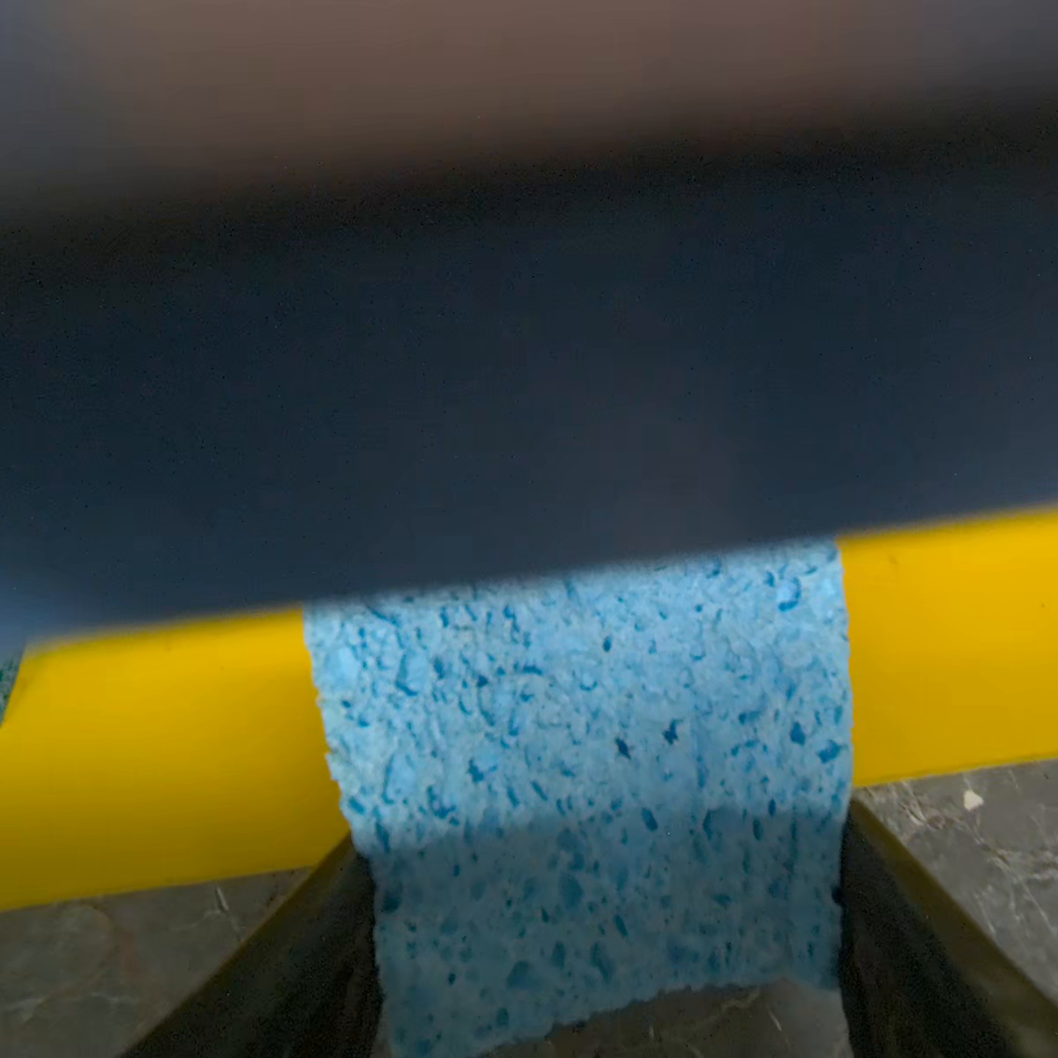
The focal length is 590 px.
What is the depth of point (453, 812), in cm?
7.4
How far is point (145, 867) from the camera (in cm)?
12.1
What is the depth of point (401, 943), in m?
0.07
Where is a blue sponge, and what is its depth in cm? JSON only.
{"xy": [587, 736], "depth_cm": 7.5}
